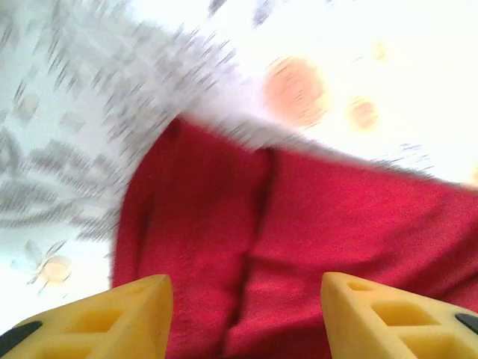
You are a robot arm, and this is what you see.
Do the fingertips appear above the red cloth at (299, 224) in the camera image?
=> no
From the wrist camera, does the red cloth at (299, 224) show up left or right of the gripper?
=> right
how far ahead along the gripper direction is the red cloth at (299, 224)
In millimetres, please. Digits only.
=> 54
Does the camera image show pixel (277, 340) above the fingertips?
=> no
